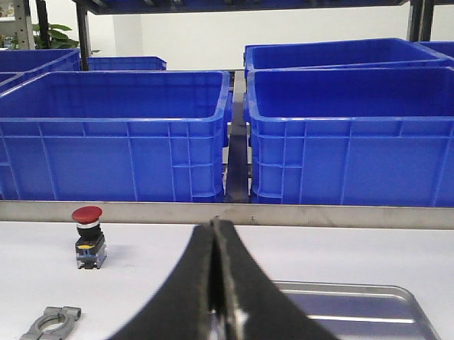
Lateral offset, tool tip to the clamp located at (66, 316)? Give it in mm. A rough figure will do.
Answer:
153 millimetres left
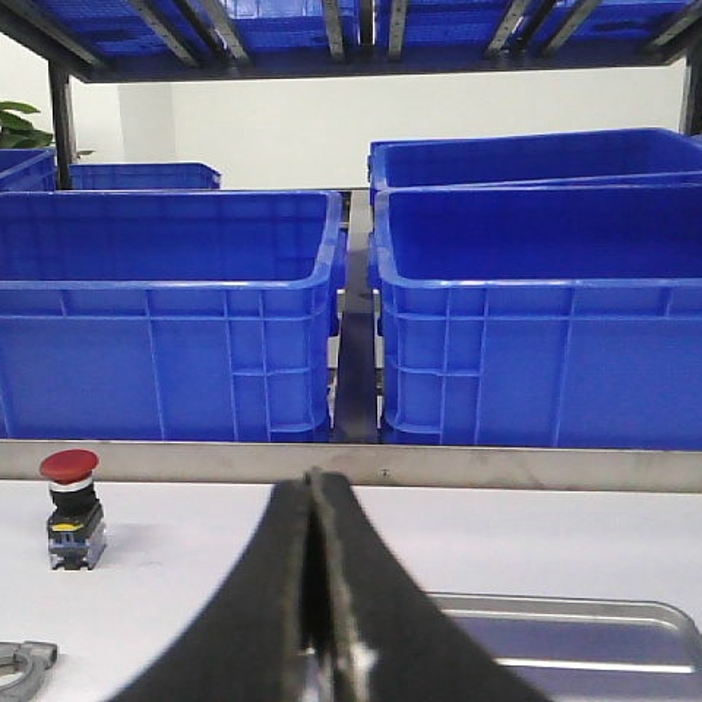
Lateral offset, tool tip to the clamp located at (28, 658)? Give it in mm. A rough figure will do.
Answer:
154 millimetres left
